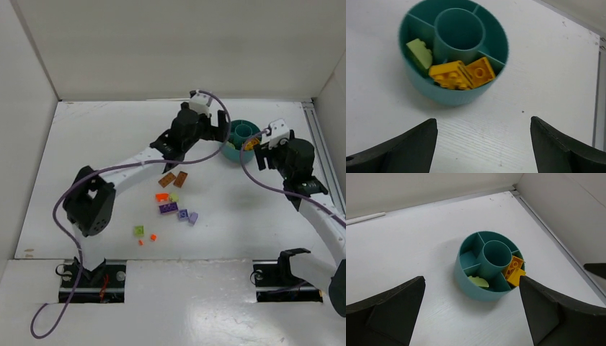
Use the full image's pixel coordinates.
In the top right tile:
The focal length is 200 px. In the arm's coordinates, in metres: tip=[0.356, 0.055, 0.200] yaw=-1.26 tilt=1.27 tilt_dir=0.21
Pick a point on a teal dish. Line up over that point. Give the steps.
Teal dish: at (448, 95)
Going straight down, the gripper lands at: (453, 149)
Error right in the image: about -0.021 m
Error up in the image: about 0.059 m
Image right, in the arm's axes = (cos(yaw), sin(yaw)) = (cos(-1.26), sin(-1.26)) = (0.306, -0.952)
Image up, in the arm's axes = (-sin(yaw), cos(yaw)) = (0.952, 0.306)
Move = error right * image right + error up * image up = -0.021 * (0.306, -0.952) + 0.059 * (0.952, 0.306) = (0.050, 0.038) m
Target = tip + move = (0.356, 0.055) + (0.050, 0.038) = (0.406, 0.093) m
Distance to move = sqrt(0.050^2 + 0.038^2) = 0.063 m
Lined up before the move (within 0.02 m)? 0.063 >= 0.02, so no
